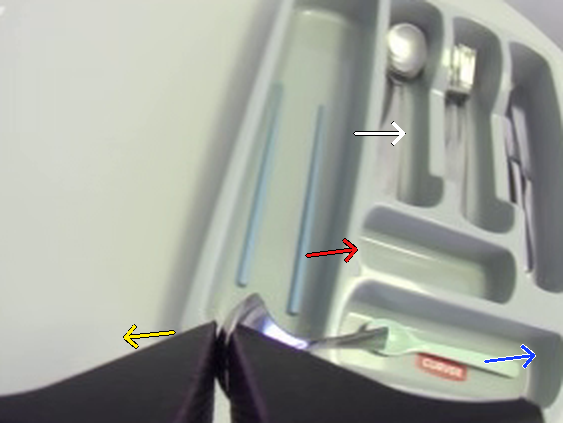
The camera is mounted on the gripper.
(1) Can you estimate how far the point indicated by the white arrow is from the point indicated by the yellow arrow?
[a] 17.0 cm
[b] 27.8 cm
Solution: b
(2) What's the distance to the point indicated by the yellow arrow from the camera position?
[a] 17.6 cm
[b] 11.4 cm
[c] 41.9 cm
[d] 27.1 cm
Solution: d
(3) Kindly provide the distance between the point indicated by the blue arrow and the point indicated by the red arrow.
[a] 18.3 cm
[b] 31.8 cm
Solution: a
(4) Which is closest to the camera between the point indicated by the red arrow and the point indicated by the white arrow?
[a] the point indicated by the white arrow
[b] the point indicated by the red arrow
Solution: b
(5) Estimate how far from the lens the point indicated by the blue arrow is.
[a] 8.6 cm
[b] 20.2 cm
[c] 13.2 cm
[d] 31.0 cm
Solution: d
